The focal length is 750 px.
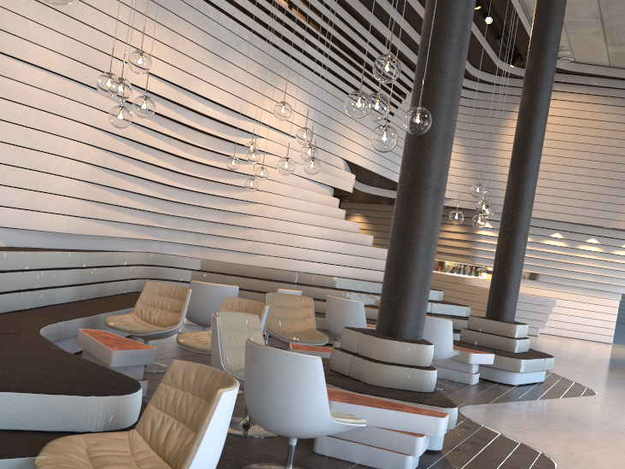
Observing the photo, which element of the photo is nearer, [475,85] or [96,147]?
[96,147]

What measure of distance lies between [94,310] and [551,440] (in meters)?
4.40

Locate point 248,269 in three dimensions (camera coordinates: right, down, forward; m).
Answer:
(-0.91, 0.50, 10.75)

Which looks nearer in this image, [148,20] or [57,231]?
[57,231]

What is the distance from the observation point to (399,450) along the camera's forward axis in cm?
463

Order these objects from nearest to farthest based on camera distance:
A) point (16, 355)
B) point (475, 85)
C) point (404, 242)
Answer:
point (16, 355), point (404, 242), point (475, 85)

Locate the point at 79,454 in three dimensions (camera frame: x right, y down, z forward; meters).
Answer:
(-0.92, 0.87, 2.90)

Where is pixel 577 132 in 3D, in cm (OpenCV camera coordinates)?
(600, -228, 1738)

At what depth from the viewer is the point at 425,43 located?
232 inches

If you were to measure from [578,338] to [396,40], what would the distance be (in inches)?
356

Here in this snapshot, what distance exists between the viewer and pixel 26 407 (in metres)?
3.05

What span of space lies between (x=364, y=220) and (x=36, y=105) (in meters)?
15.3

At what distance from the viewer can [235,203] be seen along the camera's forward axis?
10538mm

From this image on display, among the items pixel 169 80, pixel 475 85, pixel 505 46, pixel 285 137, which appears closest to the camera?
pixel 169 80

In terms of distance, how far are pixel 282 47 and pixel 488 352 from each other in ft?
16.5

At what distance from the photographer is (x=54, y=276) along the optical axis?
7.11 metres

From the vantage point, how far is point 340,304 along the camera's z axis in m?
8.81

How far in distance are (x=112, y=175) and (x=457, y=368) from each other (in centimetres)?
447

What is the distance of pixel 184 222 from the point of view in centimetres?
1024

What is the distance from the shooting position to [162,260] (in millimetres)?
10197

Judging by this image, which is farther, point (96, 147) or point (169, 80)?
point (169, 80)

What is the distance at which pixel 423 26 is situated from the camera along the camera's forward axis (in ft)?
19.5

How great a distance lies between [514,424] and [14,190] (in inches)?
193
